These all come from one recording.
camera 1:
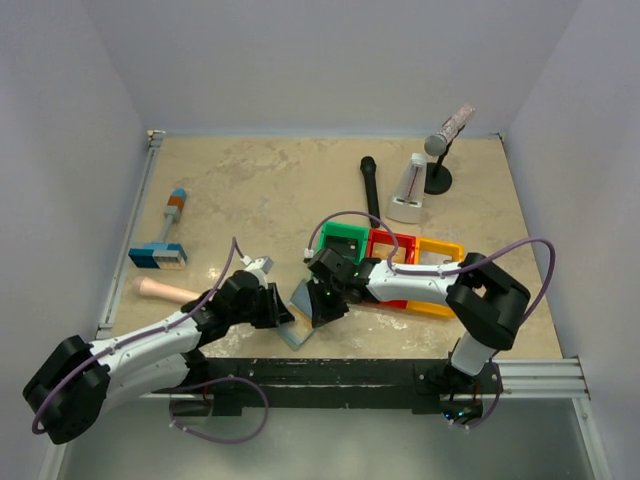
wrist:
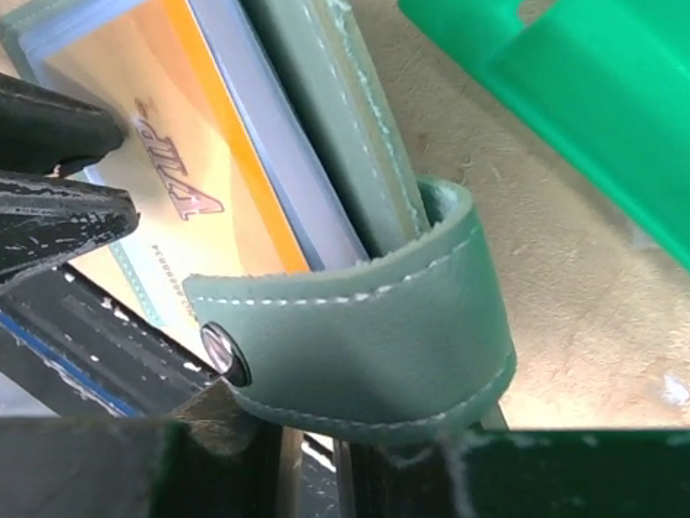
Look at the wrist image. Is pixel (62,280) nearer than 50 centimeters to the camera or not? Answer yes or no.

yes

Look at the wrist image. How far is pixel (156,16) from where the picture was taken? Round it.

Depth: 12 centimeters.

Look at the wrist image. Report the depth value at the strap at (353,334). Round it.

The camera is 6 centimeters from the strap at (353,334).

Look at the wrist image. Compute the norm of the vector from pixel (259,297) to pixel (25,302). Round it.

About 22 centimeters apart.

